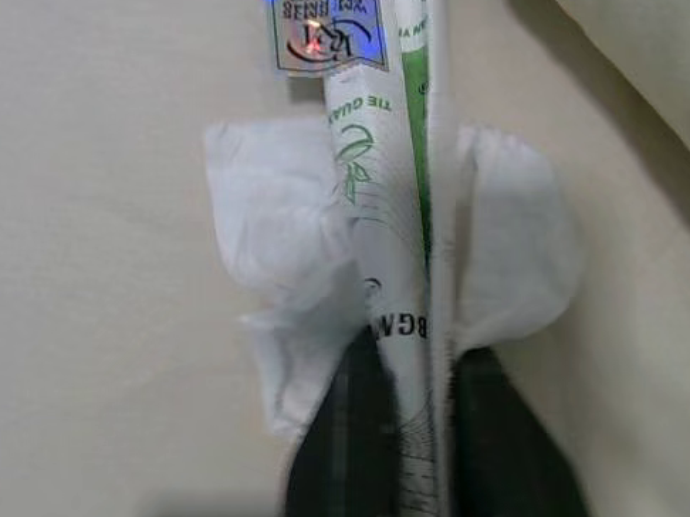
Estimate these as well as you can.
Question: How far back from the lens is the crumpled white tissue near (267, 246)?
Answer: approx. 10.5 centimeters

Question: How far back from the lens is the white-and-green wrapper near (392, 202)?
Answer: approx. 9.5 centimeters

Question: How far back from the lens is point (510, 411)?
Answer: approx. 7.8 centimeters

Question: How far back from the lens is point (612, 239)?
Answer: approx. 10.6 centimeters

